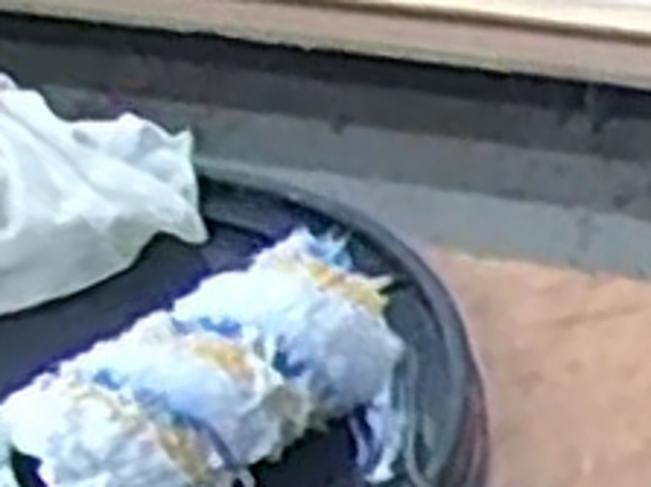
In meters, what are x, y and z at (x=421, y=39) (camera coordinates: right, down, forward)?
(0.116, -0.246, 2.272)

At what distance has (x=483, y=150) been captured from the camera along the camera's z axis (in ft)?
7.825

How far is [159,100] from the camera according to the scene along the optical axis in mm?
2477

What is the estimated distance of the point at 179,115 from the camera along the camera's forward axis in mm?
2450

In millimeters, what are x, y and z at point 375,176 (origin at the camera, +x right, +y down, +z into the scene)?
(62, -84, 2361)

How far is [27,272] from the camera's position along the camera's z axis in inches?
29.19

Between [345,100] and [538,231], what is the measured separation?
0.393 m

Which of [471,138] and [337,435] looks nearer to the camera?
[337,435]

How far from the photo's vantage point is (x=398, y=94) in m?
2.480

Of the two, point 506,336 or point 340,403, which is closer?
point 340,403

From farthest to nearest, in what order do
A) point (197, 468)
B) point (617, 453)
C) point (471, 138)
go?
1. point (471, 138)
2. point (617, 453)
3. point (197, 468)

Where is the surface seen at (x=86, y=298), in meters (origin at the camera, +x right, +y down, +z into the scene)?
(-0.095, 0.022, 0.760)

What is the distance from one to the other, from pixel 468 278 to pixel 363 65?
5.617 feet

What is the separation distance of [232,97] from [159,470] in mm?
1878

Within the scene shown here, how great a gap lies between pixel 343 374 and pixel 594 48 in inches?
61.69

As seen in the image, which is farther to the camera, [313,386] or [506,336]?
[506,336]

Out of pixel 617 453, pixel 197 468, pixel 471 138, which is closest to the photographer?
pixel 197 468

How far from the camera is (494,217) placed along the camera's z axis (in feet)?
7.351

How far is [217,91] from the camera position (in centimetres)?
246.3

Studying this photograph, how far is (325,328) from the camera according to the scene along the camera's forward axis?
63.9cm

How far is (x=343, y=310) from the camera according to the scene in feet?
2.116

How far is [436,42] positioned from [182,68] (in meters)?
0.389

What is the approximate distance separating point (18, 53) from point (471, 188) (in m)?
0.701
